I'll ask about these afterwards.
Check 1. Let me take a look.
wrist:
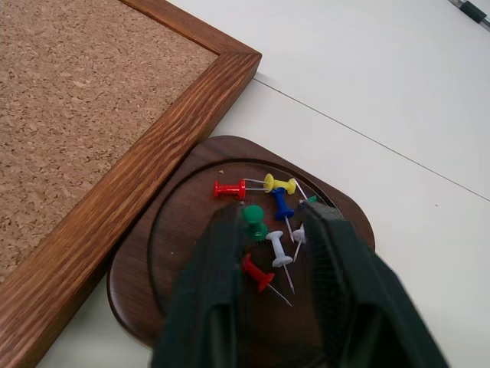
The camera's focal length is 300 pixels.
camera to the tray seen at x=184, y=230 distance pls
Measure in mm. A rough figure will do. 111mm
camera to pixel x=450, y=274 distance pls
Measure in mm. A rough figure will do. 151mm
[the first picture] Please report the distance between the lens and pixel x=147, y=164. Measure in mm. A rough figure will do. 115mm
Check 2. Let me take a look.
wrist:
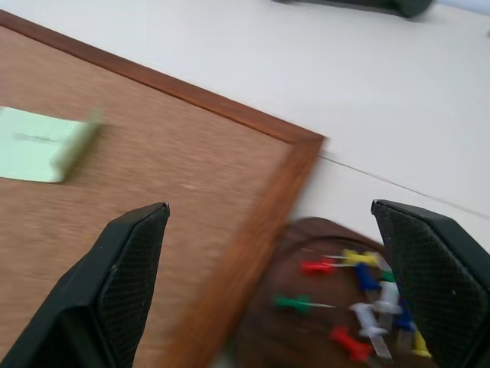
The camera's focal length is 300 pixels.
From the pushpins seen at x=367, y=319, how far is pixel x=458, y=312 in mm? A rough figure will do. 75mm
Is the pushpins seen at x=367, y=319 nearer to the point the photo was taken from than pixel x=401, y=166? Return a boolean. true
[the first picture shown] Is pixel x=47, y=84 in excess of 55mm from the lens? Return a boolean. true
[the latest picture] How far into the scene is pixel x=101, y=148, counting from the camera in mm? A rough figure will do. 176mm
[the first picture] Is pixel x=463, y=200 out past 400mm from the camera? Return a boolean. false
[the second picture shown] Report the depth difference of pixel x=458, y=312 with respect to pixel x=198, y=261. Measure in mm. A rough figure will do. -73mm
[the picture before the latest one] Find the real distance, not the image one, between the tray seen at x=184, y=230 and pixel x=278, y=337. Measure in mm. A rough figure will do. 50mm
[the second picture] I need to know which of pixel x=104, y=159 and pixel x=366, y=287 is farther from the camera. pixel x=104, y=159
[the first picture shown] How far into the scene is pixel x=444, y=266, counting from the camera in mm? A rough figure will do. 153mm
